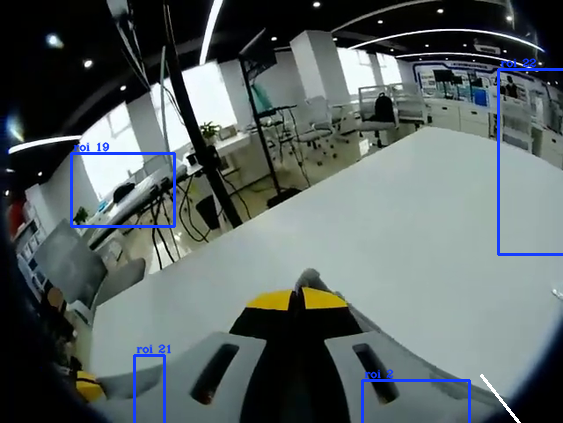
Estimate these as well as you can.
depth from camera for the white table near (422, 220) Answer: Around 0.6 ft.
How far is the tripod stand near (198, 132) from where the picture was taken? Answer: That's 1.3 ft.
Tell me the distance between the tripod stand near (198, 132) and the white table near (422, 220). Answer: That's roughly 1.7 ft.
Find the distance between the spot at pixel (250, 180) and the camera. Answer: Approximately 9.4 ft.
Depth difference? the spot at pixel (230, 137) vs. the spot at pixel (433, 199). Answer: Roughly 7.0 ft.
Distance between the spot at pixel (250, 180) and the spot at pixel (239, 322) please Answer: Approximately 9.5 ft.
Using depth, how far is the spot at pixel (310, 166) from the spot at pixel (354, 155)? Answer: About 2.3 ft.
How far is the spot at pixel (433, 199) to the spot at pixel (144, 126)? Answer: Straight line: 15.4 ft.
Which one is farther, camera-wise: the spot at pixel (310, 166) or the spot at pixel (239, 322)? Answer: The spot at pixel (310, 166) lies farther out.
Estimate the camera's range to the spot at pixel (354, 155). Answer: 8.6 ft.
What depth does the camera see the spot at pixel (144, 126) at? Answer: The depth is 9.4 ft.
